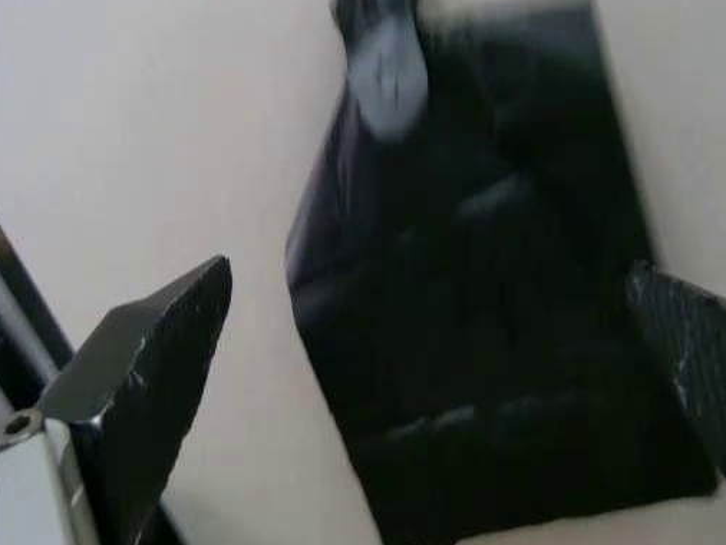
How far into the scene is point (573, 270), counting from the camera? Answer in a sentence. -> Measured from the camera, point (573, 270) is 335mm away.
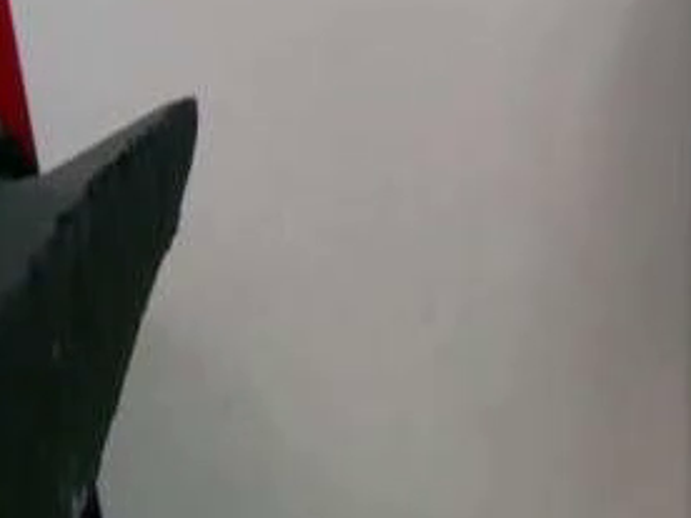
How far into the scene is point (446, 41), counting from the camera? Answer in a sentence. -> Measured from the camera, point (446, 41) is 500mm away.
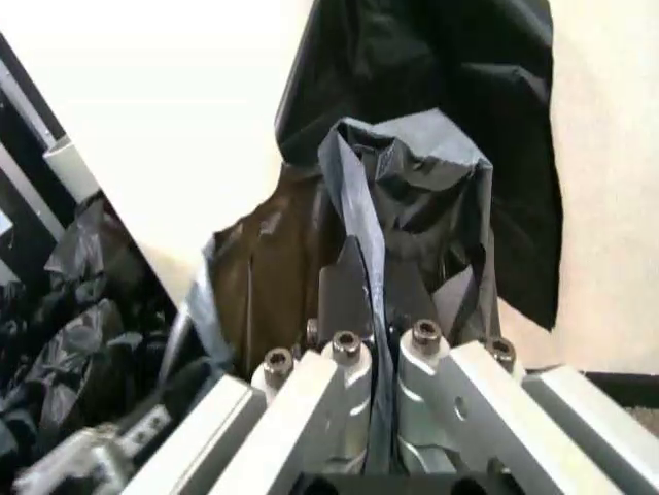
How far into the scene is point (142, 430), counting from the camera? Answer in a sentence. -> Measured from the camera, point (142, 430) is 232mm away.
